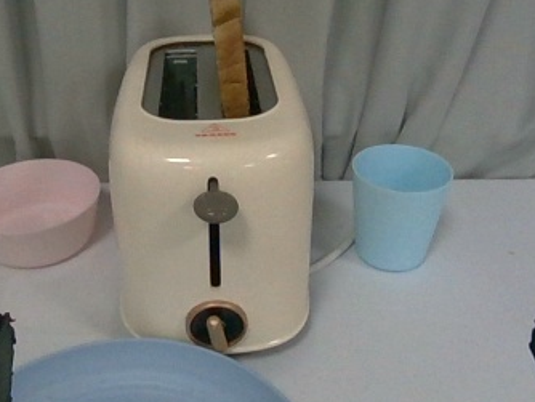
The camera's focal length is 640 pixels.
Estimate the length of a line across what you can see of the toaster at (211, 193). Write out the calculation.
Physical size ≈ 12.1 cm
Edge pixels: (111, 193), (311, 193)
Apparent size = 311 - 111 = 200 px
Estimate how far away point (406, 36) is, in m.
0.525
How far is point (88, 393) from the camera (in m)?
0.397
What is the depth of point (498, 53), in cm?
54.1
